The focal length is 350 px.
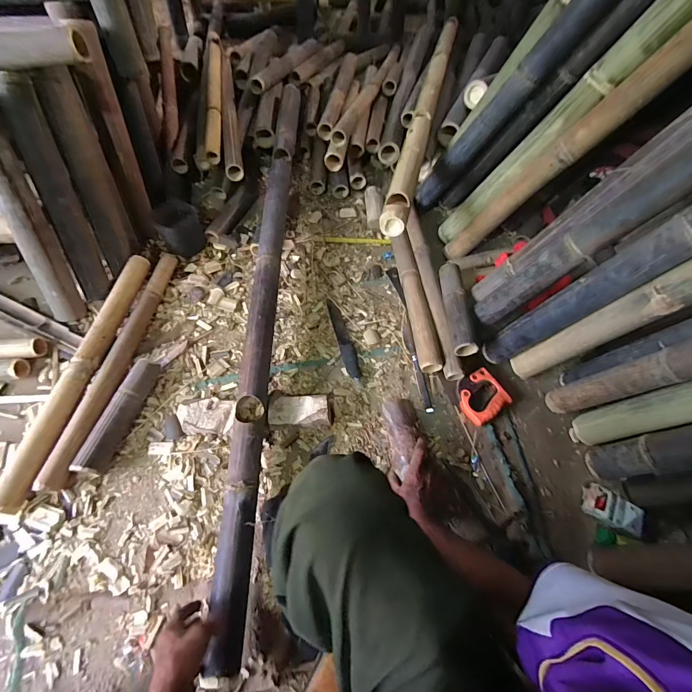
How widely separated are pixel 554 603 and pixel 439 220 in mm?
1065

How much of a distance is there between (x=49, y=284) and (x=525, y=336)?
3.766ft

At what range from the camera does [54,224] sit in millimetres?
846

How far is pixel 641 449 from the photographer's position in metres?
0.641

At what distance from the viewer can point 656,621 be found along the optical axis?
207mm

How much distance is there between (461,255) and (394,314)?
0.864 ft

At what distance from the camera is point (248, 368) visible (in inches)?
29.86

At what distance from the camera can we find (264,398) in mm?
755

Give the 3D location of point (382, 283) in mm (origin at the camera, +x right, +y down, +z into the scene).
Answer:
(107, -184, 1025)

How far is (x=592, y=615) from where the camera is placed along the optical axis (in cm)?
23.0

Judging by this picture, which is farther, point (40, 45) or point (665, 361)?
point (40, 45)

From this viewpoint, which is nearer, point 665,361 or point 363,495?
point 363,495

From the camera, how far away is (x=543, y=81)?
2.642 feet

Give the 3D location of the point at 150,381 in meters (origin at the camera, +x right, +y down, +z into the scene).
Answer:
(-0.467, 0.086, 0.835)

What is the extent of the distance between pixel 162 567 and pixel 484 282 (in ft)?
2.997

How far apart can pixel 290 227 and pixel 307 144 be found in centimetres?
39.2

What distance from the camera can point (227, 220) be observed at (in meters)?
1.099

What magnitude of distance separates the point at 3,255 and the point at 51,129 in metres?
0.506

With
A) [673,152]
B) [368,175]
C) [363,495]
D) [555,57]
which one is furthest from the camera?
[368,175]

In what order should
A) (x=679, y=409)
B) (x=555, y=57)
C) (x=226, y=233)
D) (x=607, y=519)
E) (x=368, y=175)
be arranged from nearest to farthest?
(x=679, y=409), (x=607, y=519), (x=555, y=57), (x=226, y=233), (x=368, y=175)

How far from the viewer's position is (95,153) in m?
0.866

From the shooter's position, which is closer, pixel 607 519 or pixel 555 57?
pixel 607 519

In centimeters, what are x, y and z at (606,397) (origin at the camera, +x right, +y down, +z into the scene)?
(51.8, 10.1, 69.4)
